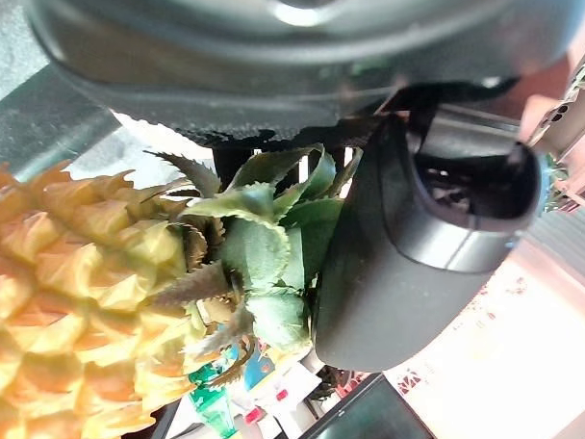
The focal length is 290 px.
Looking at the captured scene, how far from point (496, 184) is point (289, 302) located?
0.180ft

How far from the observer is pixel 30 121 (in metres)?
0.23

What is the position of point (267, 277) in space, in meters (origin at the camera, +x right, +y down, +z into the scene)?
(-0.007, 0.015, 0.073)

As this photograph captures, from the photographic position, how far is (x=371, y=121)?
0.211 ft

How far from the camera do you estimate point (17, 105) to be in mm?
220

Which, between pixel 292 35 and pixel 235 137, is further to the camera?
pixel 235 137

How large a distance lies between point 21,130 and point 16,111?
0.02m

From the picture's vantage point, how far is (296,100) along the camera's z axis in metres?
0.06

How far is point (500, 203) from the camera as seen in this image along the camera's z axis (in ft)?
0.16

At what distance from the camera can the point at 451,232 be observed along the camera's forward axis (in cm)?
4.6

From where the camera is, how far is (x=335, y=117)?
0.204 feet

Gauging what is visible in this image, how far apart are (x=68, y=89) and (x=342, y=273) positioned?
27.3 centimetres

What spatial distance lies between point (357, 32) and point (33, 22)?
49 mm

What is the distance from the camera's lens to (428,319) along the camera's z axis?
6.4 centimetres

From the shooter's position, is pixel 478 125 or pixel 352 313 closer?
pixel 478 125

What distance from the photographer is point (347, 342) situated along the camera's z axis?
0.246 feet

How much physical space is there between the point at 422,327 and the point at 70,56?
0.285ft

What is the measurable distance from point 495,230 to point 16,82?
296mm

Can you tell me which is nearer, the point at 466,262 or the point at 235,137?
the point at 466,262

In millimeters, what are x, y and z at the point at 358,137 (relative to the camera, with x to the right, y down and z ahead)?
(16, -20, 72)

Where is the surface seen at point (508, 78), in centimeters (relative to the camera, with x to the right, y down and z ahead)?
(3.5, -2.3, 4.7)
